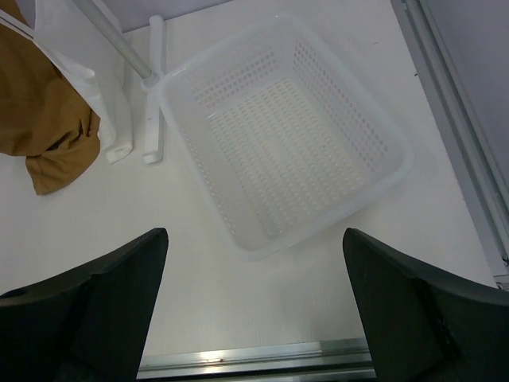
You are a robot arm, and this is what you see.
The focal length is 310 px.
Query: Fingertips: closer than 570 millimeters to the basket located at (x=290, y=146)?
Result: Yes.
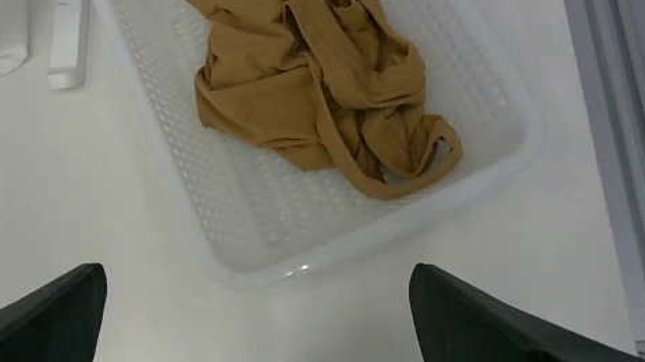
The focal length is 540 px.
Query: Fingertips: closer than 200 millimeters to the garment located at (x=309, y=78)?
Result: No.
